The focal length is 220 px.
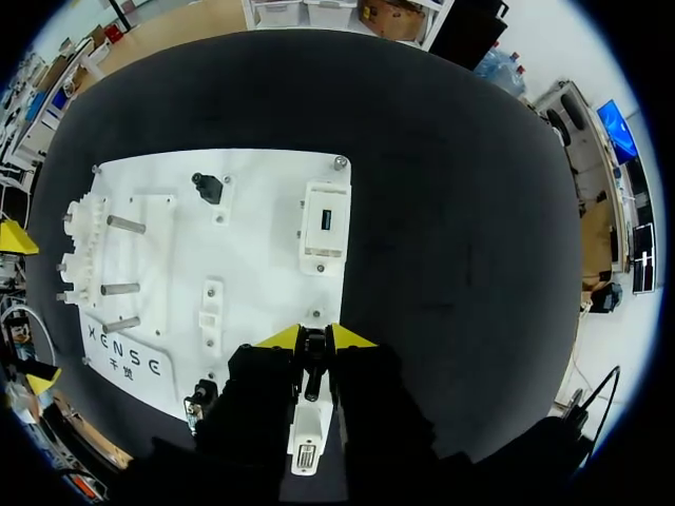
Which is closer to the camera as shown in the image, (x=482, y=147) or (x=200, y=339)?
(x=200, y=339)

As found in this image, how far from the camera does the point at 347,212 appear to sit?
5.40 inches

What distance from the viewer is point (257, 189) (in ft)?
0.513

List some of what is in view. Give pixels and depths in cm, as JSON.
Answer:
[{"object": "white socket block", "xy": [306, 432], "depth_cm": 9.4}, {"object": "small black fitting", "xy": [208, 187], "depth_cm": 12.0}, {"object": "small black Ethernet plug", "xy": [312, 370], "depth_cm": 8.5}]

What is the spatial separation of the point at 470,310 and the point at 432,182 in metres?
0.118

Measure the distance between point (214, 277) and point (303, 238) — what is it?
7.4 cm

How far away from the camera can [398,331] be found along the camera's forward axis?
157mm

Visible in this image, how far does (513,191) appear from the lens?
177 mm

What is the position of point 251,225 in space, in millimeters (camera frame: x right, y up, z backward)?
(-53, 16, -153)

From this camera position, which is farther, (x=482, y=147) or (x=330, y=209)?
(x=482, y=147)

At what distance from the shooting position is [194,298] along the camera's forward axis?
0.477 feet

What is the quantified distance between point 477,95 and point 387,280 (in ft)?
0.895

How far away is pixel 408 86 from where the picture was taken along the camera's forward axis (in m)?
0.181

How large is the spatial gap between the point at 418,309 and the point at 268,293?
11.4 centimetres

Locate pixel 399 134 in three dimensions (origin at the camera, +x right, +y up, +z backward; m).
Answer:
(0.065, 0.100, -0.173)

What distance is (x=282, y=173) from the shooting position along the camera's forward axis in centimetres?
15.9

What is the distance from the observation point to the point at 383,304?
159mm

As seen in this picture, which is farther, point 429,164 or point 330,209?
point 429,164
